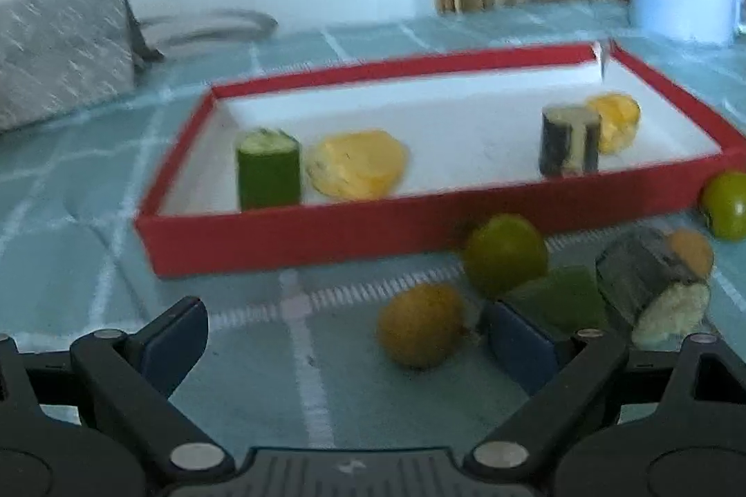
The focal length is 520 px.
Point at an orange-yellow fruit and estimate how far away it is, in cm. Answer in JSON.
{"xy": [420, 325], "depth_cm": 16.7}
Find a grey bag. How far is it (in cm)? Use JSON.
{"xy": [31, 59], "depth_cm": 43.9}
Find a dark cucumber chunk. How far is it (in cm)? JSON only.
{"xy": [653, 284], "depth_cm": 15.4}
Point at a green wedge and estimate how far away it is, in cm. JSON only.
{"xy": [560, 298], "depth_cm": 15.8}
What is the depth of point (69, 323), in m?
0.206
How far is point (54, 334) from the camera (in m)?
0.199
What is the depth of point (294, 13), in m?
0.788
